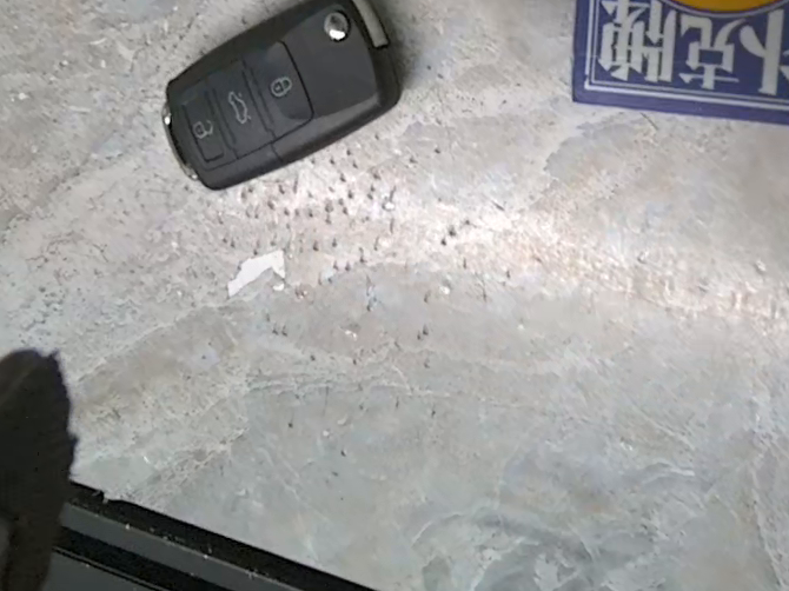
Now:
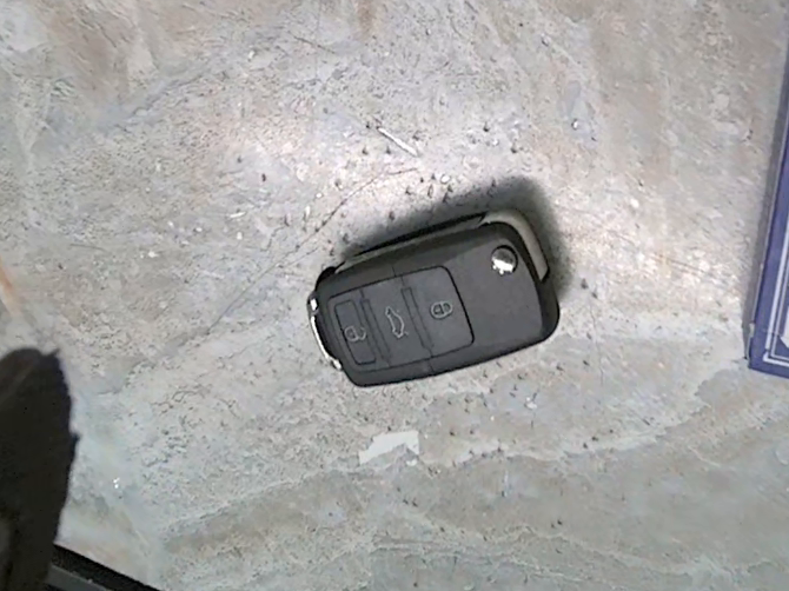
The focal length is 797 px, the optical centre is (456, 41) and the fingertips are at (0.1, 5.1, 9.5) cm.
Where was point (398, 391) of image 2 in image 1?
[257, 203]
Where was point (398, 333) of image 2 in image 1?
[242, 120]
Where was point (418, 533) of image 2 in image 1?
[290, 366]
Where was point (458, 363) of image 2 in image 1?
[302, 145]
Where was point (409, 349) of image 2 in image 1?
[253, 135]
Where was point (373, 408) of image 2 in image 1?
[239, 232]
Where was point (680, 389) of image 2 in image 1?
[528, 165]
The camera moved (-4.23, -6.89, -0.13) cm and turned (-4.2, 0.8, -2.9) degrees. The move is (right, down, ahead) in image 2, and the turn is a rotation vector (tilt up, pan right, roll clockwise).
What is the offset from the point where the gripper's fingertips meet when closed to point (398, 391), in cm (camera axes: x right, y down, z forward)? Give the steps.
Same point in image 1: (257, 203)
Lens distortion: small
Without the rotation = (257, 203) rotated by (4.2, -0.8, 2.9) degrees = (241, 133)
Shift in y = 133 − 391 = -258 px
Pixels from centre = 133 − 41 = 92 px
Depth = (focal length × move down − pixels from centre × move ahead) / shift = (797 × (-6.89) − 92 × (-0.13)) / (-258) = (-5491.33 − (-11.96)) / (-258) = -5479.37 / (-258) = 21.2 cm
Right of the camera ≈ -1.5 cm
Down from the camera ≈ 8.7 cm
From the fingertips = (right, down, depth) − fingertips = (-1.5, 8.7, 21.2) − (0.1, 5.1, 9.5) = (-1.6, 3.6, 11.7) cm
Between the fingers? no
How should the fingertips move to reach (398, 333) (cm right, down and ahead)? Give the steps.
Same point in image 1: (242, 120)
Lens distortion: small
Without the rotation = (242, 120) rotated by (4.2, -0.8, 2.9) degrees = (229, 50)
Shift in y = 50 − 333 = -283 px
Pixels from centre = 50 − 41 = 9 px
Depth = (focal length × move down − pixels from centre × move ahead) / shift = (797 × (-6.89) − 9 × (-0.13)) / (-283) = (-5491.33 − (-1.17)) / (-283) = -5490.16 / (-283) = 19.4 cm
Right of the camera ≈ -1.4 cm
Down from the camera ≈ 6.7 cm
From the fingertips = (right, down, depth) − fingertips = (-1.4, 6.7, 19.4) − (0.1, 5.1, 9.5) = (-1.5, 1.6, 9.9) cm
Between the fingers? no
